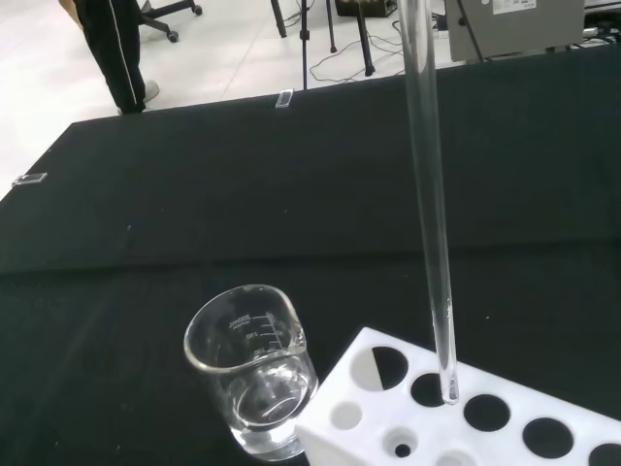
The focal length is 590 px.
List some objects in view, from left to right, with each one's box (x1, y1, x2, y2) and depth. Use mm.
1. glass beaker: [183, 284, 318, 461], 404 mm
2. black tripod: [300, 0, 337, 90], 1905 mm
3. black tripod: [356, 0, 376, 77], 2503 mm
4. gray metal box: [445, 0, 584, 61], 2101 mm

